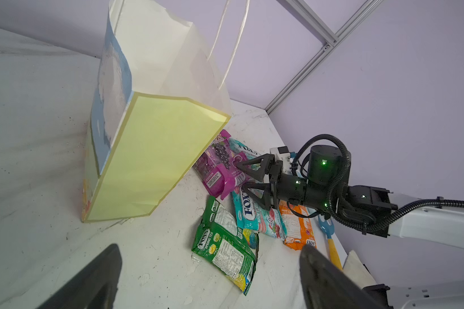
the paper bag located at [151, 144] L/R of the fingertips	Left
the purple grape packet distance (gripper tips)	36.3 cm
